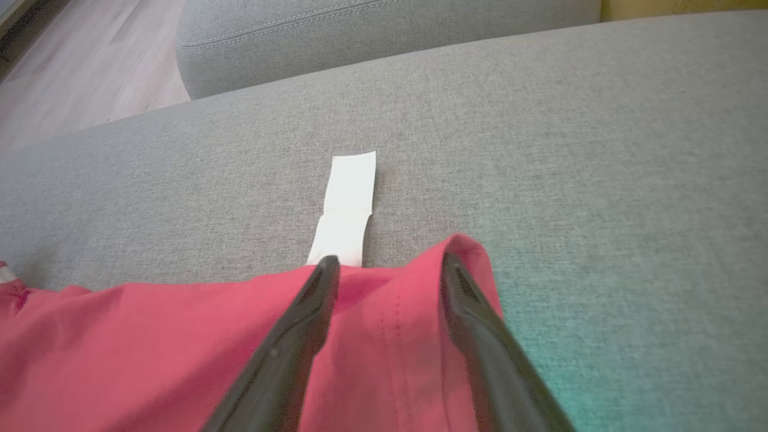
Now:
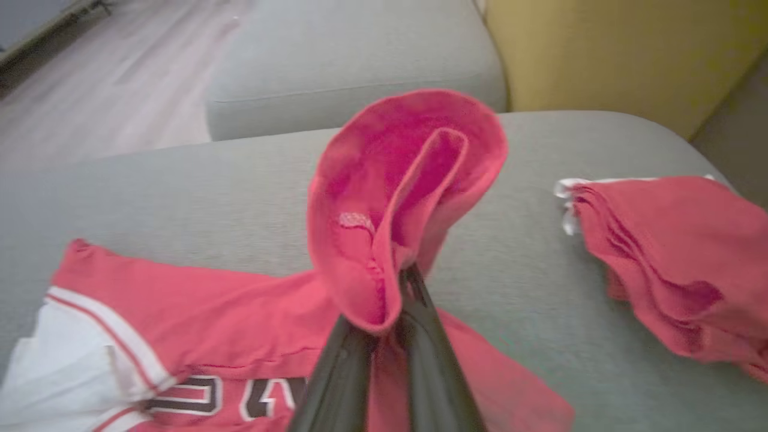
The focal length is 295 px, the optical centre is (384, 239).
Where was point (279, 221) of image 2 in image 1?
[240, 249]
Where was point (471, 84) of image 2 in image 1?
out of view
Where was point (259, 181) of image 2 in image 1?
[215, 170]
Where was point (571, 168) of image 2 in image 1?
out of view
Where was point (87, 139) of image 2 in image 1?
[87, 108]
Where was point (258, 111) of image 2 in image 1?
[239, 54]
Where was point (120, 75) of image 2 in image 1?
[115, 32]
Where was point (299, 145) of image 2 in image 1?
[281, 100]
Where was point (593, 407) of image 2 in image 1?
out of view
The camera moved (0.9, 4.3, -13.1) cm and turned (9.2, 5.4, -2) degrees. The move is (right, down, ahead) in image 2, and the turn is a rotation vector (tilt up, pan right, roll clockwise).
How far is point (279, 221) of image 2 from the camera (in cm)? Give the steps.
Same point in image 1: (240, 249)
Lens distortion: small
With the camera's turn undone = (240, 249) rotated by (-9.2, -5.4, 2) degrees = (200, 293)
Disparity in x = 200 - 279 = -79 px
Pixels from centre = 200 - 384 = -184 px
Depth = (focal length * move right - pixels from centre * move ahead) / disparity = (295 * 0.9 - (-184) * (-13.1)) / (-79) = (265.5 - 2410.4) / (-79) = -2144.9 / (-79) = 27.2 cm
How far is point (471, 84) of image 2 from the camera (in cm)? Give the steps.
Same point in image 1: out of view, so can't triangulate
Estimated depth ≈ 48.2 cm
